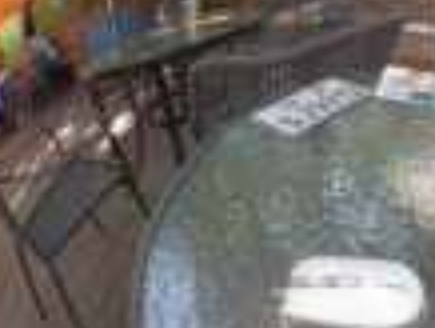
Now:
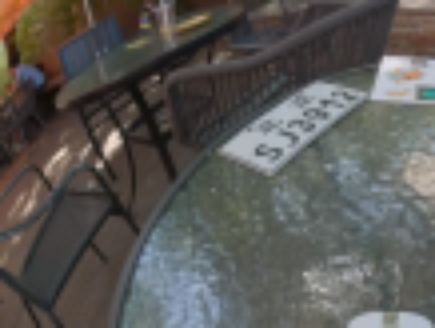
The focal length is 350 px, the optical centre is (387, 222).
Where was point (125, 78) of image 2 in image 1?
[152, 59]
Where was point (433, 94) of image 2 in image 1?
[423, 96]
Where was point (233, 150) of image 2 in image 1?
[262, 118]
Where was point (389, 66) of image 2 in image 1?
[390, 73]
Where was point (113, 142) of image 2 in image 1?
[123, 123]
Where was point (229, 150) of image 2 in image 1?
[258, 118]
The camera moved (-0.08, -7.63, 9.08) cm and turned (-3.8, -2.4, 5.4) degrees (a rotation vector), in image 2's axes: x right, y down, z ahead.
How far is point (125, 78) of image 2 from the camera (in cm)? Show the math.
In image 1: (152, 59)
Lens distortion: too large to triangulate
Depth by eye ~ 65.3 cm
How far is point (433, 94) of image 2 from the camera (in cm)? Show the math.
In image 1: (423, 96)
Lens distortion: too large to triangulate
Depth by eye ~ 42.4 cm
